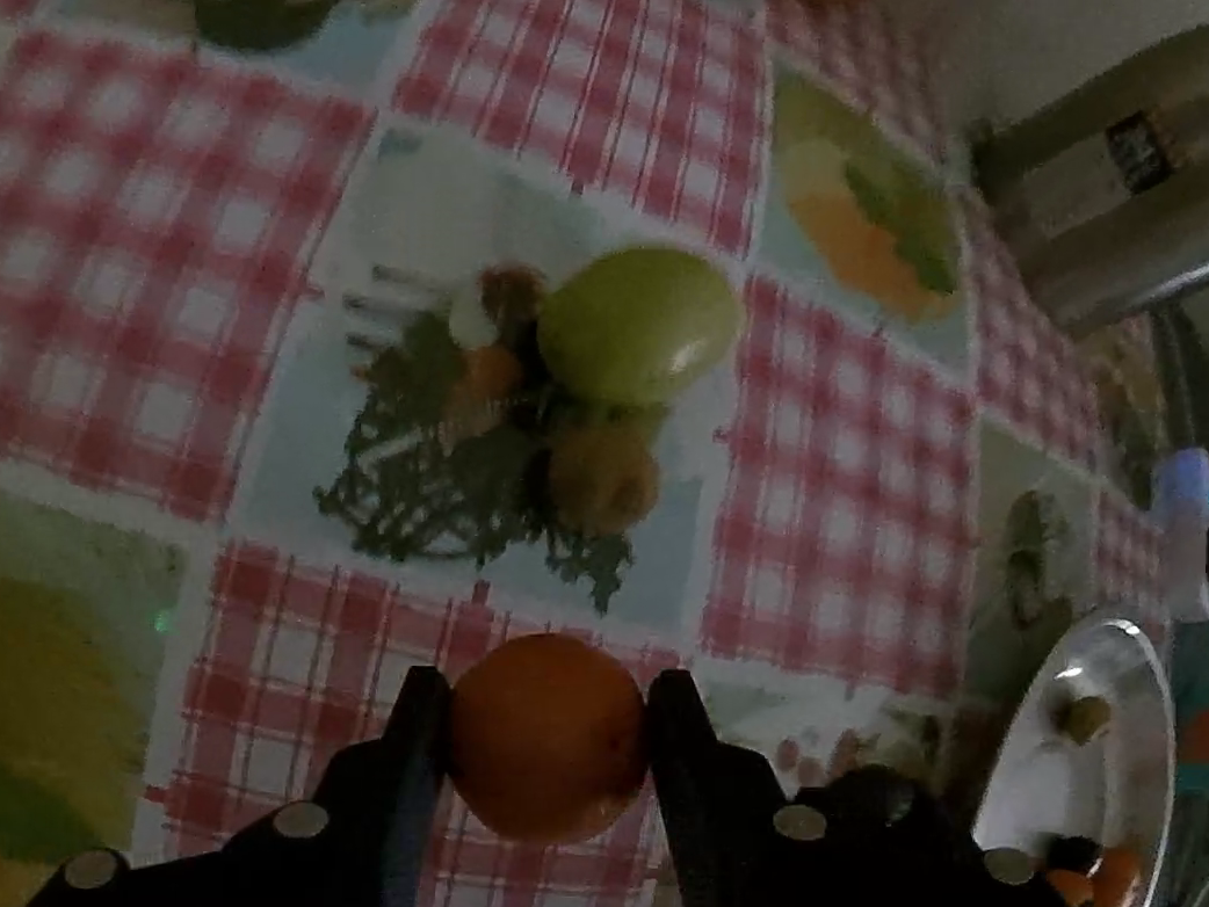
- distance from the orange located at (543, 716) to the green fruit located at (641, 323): 9.3 cm
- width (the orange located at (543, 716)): 3.0 cm
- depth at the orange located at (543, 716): 10.5 cm
